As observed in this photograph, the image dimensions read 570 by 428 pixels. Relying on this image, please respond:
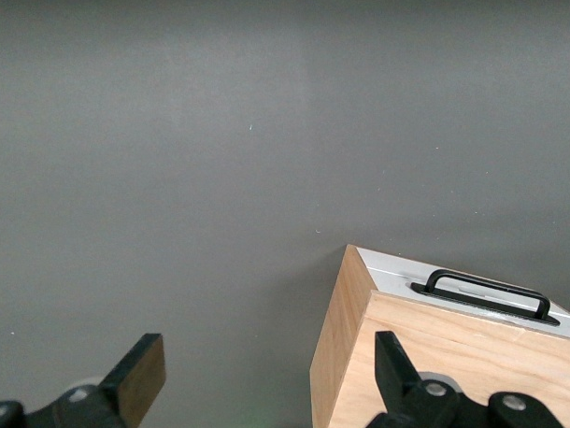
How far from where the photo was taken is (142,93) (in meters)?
0.574

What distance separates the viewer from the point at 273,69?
0.563 meters

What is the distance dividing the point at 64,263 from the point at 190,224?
0.232 metres

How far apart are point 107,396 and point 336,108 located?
0.527 m

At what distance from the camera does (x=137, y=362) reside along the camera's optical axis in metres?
0.128

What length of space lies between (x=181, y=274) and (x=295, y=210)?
8.90 inches

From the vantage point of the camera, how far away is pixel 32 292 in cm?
63.9

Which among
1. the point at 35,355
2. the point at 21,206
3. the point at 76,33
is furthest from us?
the point at 35,355

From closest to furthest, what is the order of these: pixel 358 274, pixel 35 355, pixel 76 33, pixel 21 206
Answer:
1. pixel 358 274
2. pixel 76 33
3. pixel 21 206
4. pixel 35 355

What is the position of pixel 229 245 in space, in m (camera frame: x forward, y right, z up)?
(0.616, -0.094, -0.053)

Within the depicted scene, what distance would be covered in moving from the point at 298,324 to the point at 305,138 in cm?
32.2

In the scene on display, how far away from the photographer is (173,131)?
584mm

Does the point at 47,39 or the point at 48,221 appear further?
the point at 48,221

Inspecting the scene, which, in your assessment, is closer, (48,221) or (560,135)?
(560,135)

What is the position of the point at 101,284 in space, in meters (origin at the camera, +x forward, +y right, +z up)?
(0.634, -0.320, -0.123)

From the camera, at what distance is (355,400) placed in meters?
0.437

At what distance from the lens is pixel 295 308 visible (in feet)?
2.080

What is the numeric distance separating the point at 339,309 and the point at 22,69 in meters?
0.615

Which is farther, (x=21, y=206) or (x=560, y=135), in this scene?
(x=21, y=206)

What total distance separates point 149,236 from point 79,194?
0.432 feet

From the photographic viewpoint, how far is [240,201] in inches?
23.68

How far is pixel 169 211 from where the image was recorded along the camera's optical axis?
1.994 ft

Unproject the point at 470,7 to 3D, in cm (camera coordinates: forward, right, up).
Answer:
(53.8, 27.9, 31.2)
